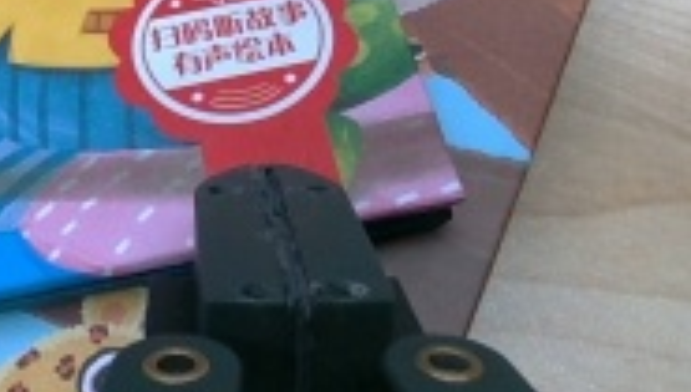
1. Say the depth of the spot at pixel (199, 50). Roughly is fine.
~123 mm.
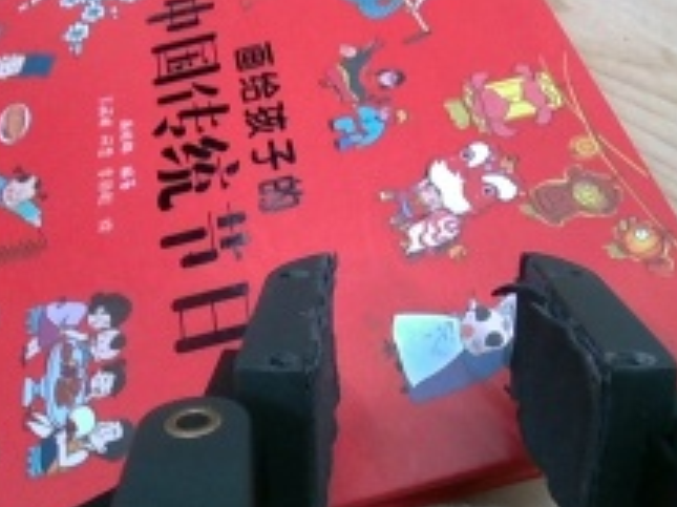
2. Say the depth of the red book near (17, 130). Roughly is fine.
~167 mm.
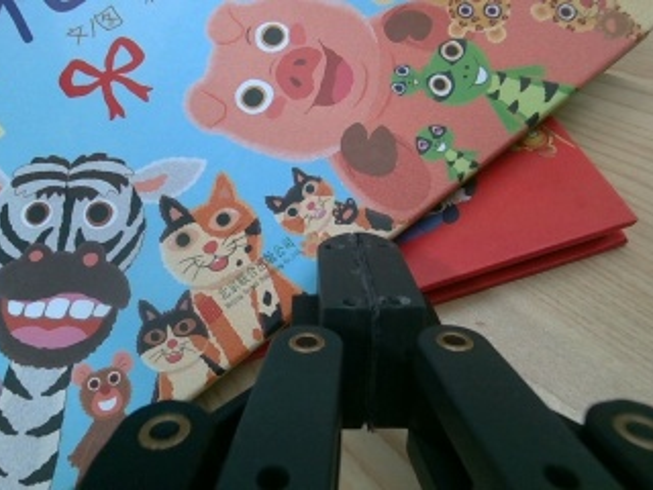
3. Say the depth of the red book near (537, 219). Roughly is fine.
~111 mm.
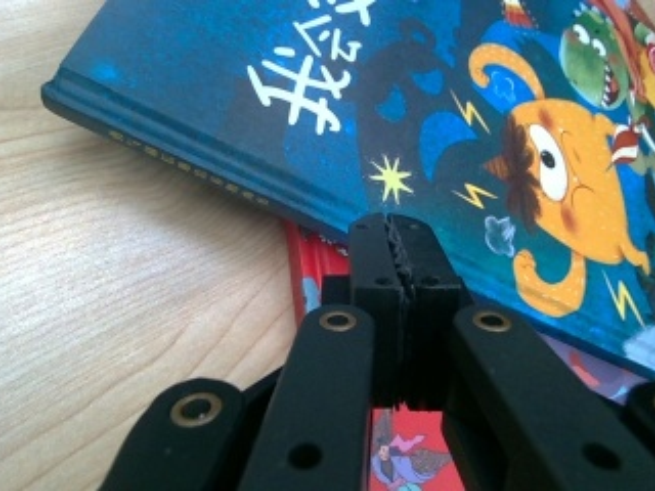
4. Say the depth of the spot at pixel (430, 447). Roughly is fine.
~146 mm.
